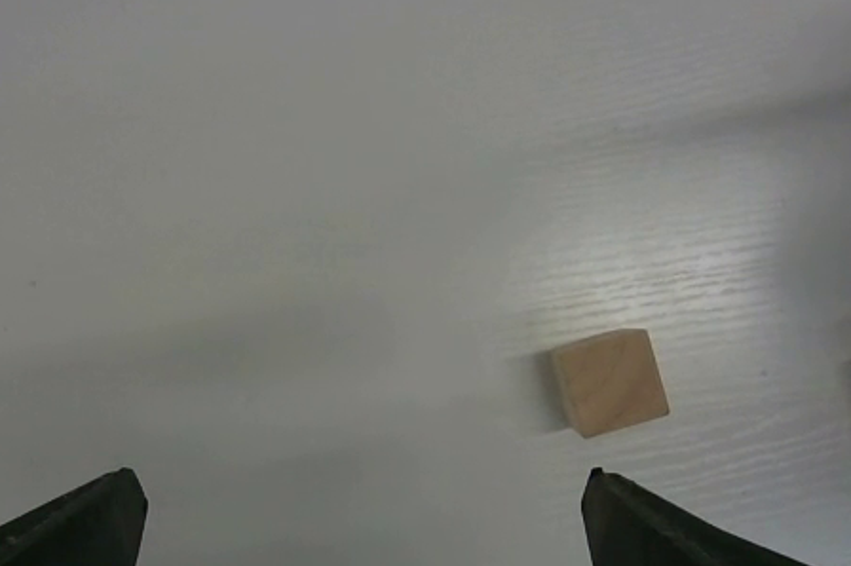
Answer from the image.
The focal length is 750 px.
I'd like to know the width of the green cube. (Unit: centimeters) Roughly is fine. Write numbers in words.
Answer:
can't see any green cube
